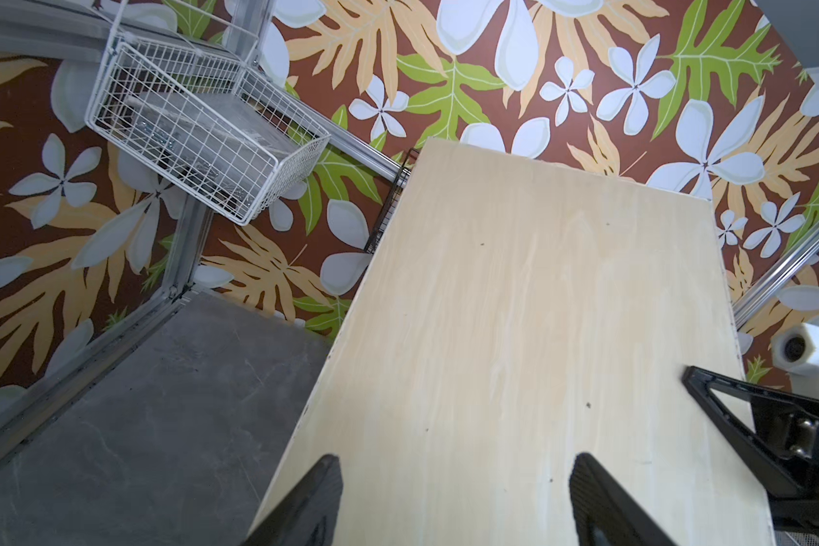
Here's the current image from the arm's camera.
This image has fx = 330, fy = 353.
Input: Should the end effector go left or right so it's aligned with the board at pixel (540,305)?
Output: right
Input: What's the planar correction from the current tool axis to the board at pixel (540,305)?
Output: Move 6.7 cm right and 3.9 cm down.
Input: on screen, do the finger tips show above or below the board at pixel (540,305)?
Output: The finger tips appear below the board at pixel (540,305) in the photo.
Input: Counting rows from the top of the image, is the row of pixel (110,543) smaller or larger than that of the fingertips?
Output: The row number is larger for pixel (110,543).
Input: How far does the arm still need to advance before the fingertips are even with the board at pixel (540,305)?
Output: Estimated 16.3 cm.
